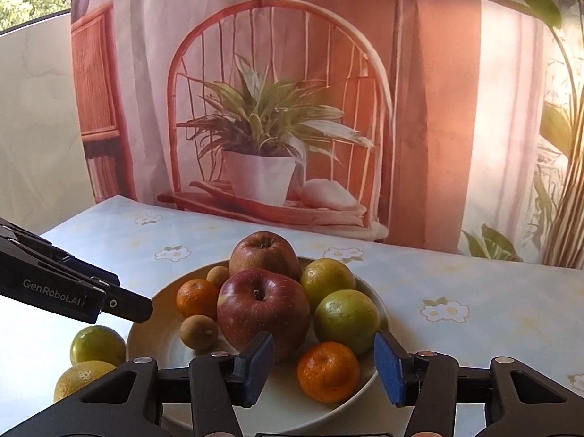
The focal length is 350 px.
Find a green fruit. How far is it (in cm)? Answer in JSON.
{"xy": [103, 343], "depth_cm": 20.5}
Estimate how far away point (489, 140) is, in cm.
41.9
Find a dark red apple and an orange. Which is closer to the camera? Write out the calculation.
Dark red apple: pixel (258, 299), depth ≈ 22.4 cm
Orange: pixel (328, 371), depth ≈ 20.0 cm
Comparison: 20.0 < 22.4
Closer: orange
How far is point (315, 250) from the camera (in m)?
0.403
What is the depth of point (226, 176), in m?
0.589
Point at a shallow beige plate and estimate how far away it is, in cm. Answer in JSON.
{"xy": [283, 409], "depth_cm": 20.7}
